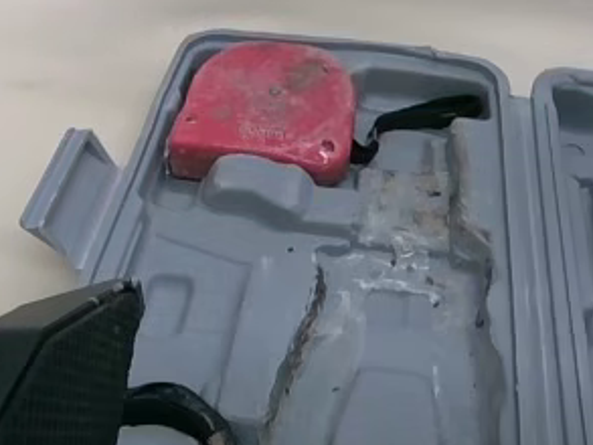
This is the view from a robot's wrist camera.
Estimate the camera's range to point (29, 411). 7.0 cm
Report the depth value at point (407, 176). 26.7 cm
camera to point (464, 284) distance pls 23.4 cm
Farther one, point (488, 150) or point (399, 367)? point (488, 150)
